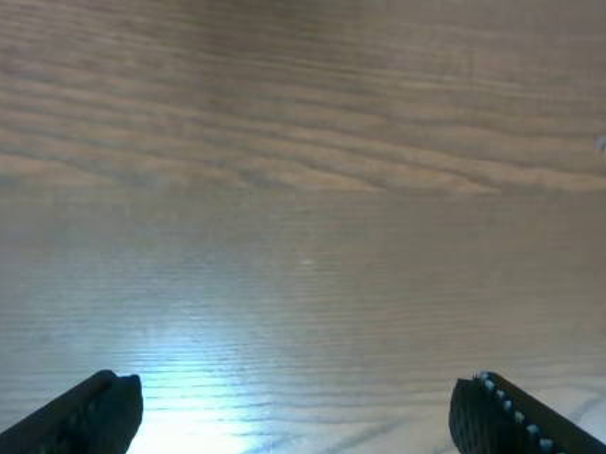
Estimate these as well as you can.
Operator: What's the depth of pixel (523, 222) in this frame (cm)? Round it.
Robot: 38cm
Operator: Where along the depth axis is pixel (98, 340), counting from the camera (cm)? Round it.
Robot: 30cm
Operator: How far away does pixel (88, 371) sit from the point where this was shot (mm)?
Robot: 302mm
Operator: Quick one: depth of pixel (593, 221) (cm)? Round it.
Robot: 40cm
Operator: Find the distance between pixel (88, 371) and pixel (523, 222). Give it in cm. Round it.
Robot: 35cm
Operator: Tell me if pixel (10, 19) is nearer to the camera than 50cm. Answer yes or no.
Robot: Yes
